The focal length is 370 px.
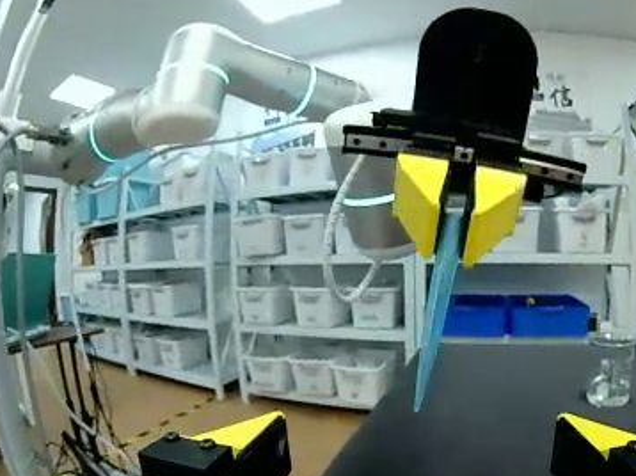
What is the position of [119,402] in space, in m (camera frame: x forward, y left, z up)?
(2.291, 1.538, -1.085)

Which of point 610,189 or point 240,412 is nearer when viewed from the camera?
point 610,189

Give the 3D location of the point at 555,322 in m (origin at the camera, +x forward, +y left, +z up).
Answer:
(1.498, -1.121, -0.392)

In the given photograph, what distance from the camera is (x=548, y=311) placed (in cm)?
151.3

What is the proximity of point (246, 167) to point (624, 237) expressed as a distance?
8.026 ft

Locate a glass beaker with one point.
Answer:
[612, 372]

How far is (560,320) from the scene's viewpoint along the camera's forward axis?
1486mm

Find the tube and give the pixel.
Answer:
[434,308]

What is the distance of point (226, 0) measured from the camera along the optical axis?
86.47 inches

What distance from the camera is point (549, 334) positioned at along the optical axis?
1513 millimetres

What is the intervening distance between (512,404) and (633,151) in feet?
7.757

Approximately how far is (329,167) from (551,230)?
131.7 cm

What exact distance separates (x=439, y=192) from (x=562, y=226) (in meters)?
1.839

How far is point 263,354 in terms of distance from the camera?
239.3 centimetres

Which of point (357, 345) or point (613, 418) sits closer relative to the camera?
point (613, 418)

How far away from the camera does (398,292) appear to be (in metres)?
2.015

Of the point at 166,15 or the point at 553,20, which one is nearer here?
the point at 553,20

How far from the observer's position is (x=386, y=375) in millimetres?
2010

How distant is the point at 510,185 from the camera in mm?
119
